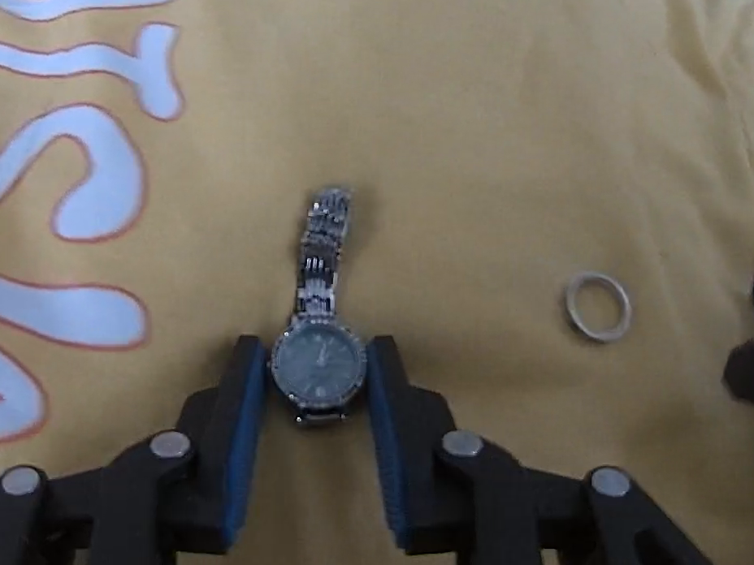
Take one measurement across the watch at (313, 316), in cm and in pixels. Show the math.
Physical size: about 4.7 cm
Opposite edges: (305, 226), (323, 423)
Size in pixels = sqrt((323 - 305)^2 + (423 - 226)^2) = 198 px
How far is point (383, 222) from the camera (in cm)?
13.3
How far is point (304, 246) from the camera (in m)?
0.121
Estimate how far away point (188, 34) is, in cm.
15.3
